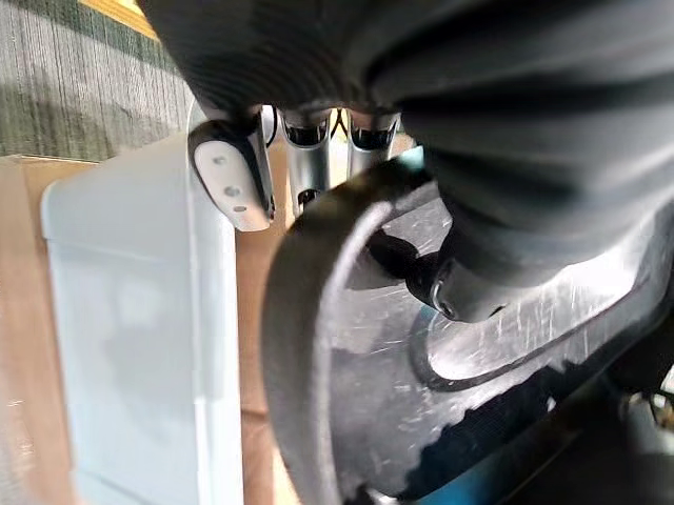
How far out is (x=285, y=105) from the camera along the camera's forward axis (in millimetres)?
71

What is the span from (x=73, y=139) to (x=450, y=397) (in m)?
0.73

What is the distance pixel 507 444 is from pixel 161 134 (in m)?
0.85

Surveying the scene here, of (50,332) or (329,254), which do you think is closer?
(329,254)

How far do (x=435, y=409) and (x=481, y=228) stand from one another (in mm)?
124

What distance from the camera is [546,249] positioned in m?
0.06

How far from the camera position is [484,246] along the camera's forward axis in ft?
0.23

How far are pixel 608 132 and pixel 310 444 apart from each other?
9.7 centimetres

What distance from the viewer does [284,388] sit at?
9.1 centimetres

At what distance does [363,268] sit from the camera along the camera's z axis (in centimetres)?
11.1

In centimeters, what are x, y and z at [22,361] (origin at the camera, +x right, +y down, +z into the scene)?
(-36.8, 11.2, 35.6)

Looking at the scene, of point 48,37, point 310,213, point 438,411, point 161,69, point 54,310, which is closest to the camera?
point 310,213

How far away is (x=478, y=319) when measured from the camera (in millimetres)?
96

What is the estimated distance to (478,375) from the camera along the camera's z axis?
0.17m

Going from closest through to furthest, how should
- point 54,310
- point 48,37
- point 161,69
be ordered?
1. point 54,310
2. point 48,37
3. point 161,69

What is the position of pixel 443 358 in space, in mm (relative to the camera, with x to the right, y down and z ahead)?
(48, 46, 153)

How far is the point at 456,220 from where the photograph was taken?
0.07m

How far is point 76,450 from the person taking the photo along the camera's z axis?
31.9 centimetres

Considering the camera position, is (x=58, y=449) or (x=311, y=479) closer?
(x=311, y=479)

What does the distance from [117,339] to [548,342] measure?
319 millimetres

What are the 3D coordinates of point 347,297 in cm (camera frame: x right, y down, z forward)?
(0.0, 1.2, 11.0)

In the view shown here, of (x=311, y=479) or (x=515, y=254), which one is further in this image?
(x=311, y=479)

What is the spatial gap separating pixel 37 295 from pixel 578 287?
47.5 cm
